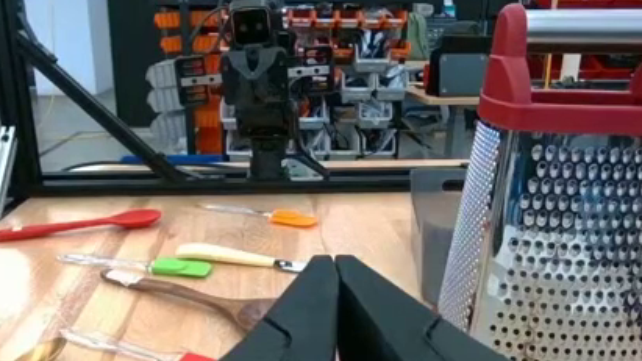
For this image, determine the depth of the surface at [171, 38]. It's roughly 266.5 cm from the lens.
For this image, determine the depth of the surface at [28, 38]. It's roughly 65.9 cm from the lens.
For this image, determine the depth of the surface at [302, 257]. It's roughly 55.8 cm from the lens.
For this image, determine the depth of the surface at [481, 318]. It's roughly 32.8 cm from the lens.
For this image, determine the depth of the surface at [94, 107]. It's roughly 69.3 cm from the lens.
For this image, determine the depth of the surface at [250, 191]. It's roughly 75.6 cm from the lens.
